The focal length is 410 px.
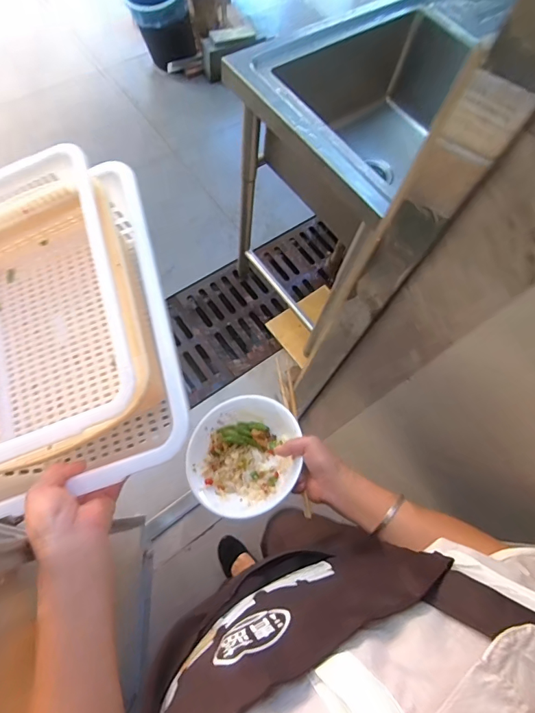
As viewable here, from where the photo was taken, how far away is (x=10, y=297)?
546 mm

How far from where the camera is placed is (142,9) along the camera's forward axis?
5.974 ft

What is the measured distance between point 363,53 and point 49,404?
1.395 metres

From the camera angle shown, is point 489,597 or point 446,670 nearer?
point 446,670

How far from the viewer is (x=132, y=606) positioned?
930mm

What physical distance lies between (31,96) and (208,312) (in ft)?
4.223

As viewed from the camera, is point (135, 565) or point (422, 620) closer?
point (422, 620)

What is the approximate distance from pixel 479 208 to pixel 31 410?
0.529 metres

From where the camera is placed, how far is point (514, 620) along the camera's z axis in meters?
0.230

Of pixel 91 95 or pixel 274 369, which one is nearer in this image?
pixel 274 369

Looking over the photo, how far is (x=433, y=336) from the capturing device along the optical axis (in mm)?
489

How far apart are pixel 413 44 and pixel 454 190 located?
3.630 ft

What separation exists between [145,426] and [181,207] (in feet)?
5.311

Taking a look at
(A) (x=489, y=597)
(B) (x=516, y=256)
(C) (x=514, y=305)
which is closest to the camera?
(A) (x=489, y=597)

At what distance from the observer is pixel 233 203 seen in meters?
1.721

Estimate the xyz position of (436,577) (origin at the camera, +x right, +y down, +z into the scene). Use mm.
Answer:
(111, 145, 267)

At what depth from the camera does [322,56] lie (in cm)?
136.7

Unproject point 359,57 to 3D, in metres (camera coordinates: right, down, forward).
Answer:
(0.292, -0.947, 1.289)

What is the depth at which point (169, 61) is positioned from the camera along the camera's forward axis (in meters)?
1.999

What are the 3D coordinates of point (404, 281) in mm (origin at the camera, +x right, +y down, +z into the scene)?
(157, -86, 467)

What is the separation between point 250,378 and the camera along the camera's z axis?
1.534 metres

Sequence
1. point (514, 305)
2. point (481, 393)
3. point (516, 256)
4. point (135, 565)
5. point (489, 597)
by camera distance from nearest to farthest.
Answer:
point (489, 597) < point (516, 256) < point (514, 305) < point (481, 393) < point (135, 565)

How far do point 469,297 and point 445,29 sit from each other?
1.020 meters
